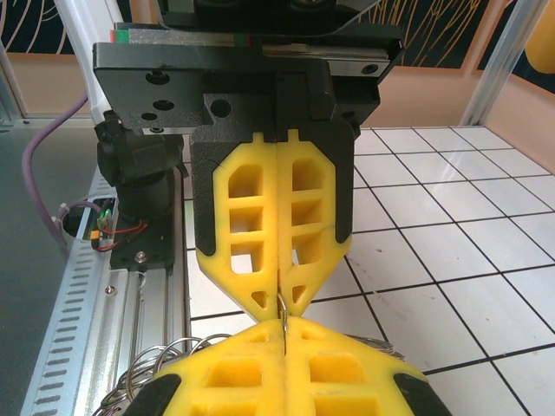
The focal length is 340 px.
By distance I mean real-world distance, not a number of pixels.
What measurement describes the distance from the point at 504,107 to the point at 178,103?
36.16 inches

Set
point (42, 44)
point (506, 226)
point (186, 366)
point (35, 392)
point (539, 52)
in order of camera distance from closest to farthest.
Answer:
point (186, 366), point (35, 392), point (506, 226), point (42, 44), point (539, 52)

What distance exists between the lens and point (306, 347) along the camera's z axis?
0.07 meters

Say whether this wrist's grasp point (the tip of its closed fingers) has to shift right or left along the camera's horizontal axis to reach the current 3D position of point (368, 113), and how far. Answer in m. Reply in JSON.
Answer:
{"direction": "right", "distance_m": 0.037}

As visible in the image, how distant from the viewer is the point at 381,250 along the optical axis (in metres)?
0.46

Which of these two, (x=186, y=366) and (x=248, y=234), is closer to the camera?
(x=186, y=366)

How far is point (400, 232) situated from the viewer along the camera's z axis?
0.49m

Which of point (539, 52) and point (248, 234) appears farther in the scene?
point (539, 52)

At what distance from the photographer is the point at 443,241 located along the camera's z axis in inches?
19.13

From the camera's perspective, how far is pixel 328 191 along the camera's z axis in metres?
0.11

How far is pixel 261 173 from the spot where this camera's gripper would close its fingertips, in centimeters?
4.8

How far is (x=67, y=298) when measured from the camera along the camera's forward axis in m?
0.36

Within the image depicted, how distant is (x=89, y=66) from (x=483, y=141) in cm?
76.1

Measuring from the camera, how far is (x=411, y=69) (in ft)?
2.48

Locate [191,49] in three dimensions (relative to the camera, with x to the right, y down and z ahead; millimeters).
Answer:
(-26, -48, 102)

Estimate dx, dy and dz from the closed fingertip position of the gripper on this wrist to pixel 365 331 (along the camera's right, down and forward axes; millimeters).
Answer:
(92, 93, 271)

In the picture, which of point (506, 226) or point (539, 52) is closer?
point (506, 226)

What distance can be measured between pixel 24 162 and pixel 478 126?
0.90 metres

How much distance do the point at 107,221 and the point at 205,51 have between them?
0.40m

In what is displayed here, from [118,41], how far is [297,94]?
0.06 meters

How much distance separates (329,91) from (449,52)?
804 mm

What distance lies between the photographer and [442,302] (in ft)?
1.32

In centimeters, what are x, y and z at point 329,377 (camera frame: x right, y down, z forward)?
(1.1, 3.5, 7.2)

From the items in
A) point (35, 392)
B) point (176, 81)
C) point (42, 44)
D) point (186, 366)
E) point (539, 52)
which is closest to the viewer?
point (186, 366)

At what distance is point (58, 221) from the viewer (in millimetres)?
426

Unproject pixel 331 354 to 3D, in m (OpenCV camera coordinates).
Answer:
(0.011, 0.029, 0.071)

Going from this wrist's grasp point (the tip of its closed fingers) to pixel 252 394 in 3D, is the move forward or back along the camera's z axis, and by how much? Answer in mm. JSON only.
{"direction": "back", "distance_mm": 35}
